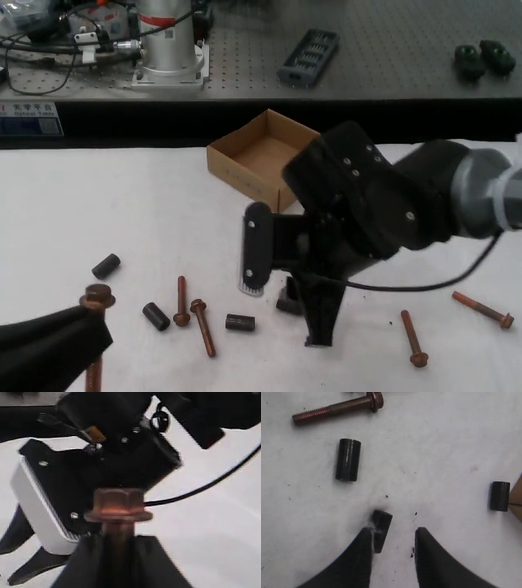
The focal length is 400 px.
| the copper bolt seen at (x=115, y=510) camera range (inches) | 4 |
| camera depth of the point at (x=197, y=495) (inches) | 32 |
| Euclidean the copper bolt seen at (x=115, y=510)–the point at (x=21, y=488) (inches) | 5 |
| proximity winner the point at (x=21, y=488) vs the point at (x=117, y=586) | point at (x=117, y=586) |
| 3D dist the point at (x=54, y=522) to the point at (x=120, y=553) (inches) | 5 |
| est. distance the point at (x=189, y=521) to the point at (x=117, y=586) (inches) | 24 |
